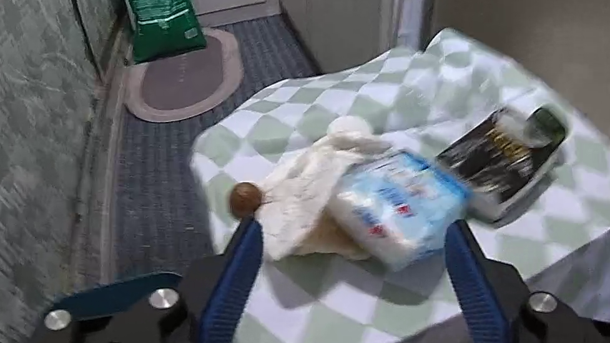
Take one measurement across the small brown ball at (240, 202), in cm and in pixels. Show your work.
Real span ~ 2.2 cm
Endpoints: (231, 215), (255, 185)
Span in the image = sqrt((255 - 231)**2 + (215 - 185)**2) = 38 px
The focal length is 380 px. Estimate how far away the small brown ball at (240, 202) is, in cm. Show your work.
Depth = focal length * real span / span in the image = 380 * 2.2 / 38 = 22.0 cm
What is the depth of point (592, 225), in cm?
19.4
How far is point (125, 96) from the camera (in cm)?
100.9
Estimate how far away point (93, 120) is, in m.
0.762
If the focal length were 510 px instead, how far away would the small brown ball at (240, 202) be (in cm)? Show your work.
Depth = focal length * real span / span in the image = 510 * 2.2 / 38 = 29.5 cm
